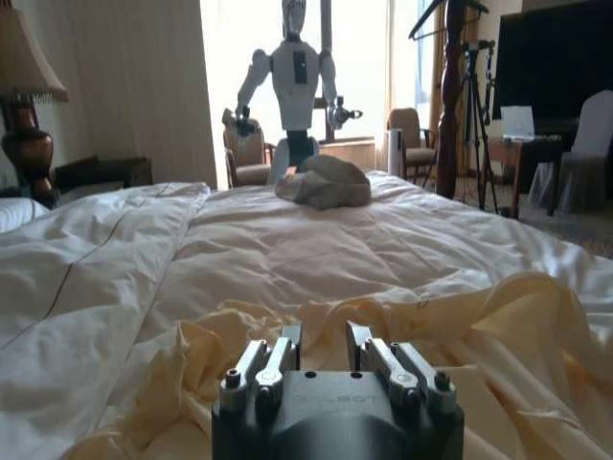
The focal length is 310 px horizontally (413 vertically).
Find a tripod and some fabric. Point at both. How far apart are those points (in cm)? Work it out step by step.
Tripod: pixel (471, 71), depth ≈ 257.5 cm
Fabric: pixel (329, 182), depth ≈ 129.5 cm
Gap across the image ≈ 151.9 cm
Depth gap = 257.5 - 129.5 = 128.0 cm
Total distance = √(gap across the image² + depth gap²) = √(151.9² + 128.0²) = 198.6 cm
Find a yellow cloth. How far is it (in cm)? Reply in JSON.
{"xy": [518, 349], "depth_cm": 43.6}
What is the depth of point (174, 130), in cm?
318.4
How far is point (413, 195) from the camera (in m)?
1.303
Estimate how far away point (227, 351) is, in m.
0.488
